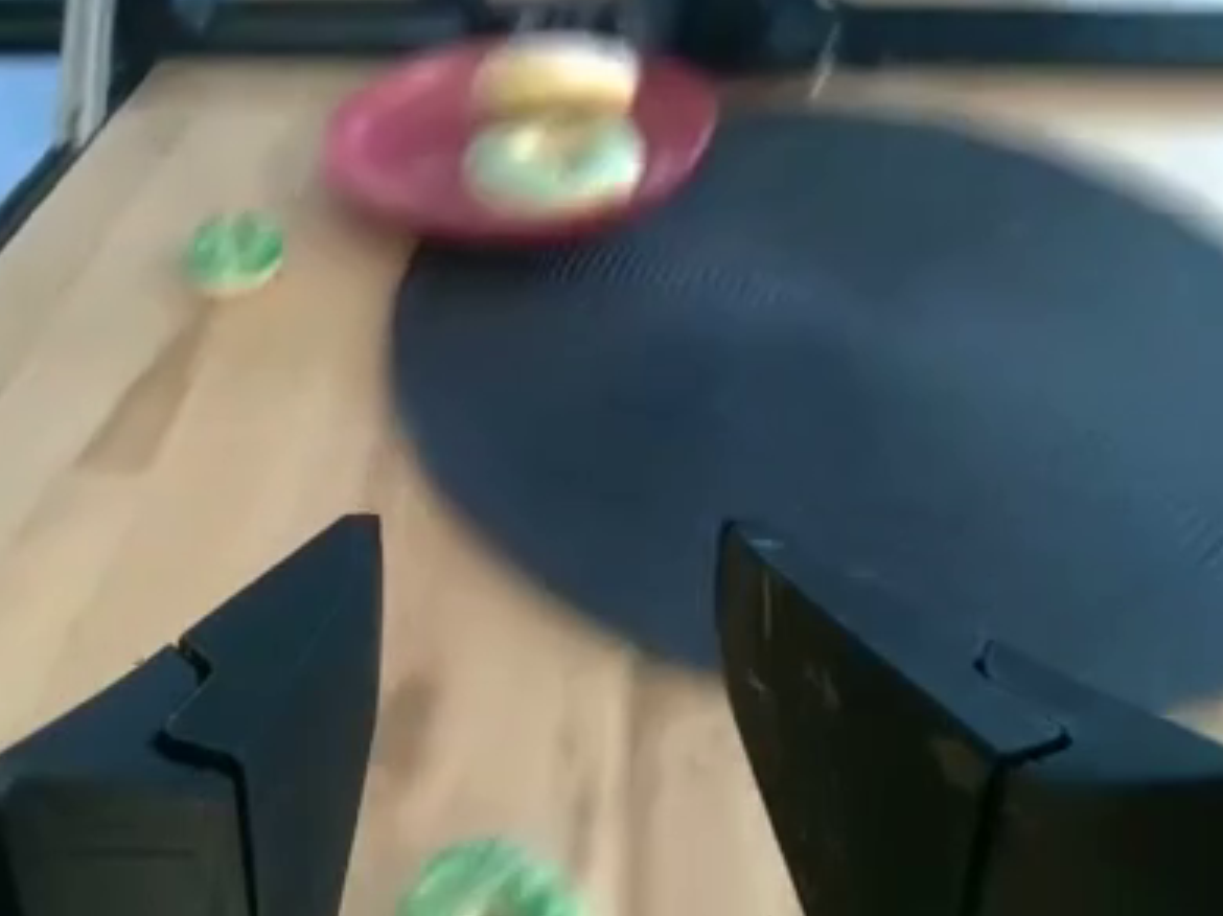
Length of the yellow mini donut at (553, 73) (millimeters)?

~81 mm

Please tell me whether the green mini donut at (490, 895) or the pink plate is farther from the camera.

the pink plate

